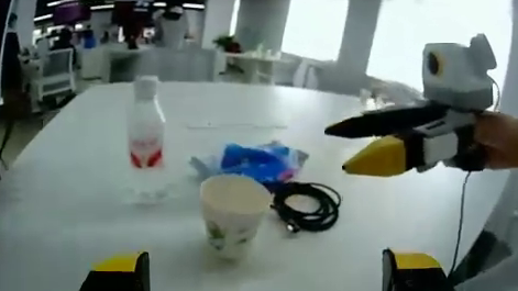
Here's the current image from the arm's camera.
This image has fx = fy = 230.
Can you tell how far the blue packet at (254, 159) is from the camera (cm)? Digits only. 41.3
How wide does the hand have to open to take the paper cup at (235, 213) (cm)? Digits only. 6.8
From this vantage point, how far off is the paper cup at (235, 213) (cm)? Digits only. 21.3
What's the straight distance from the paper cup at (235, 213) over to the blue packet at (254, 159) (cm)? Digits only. 20.6
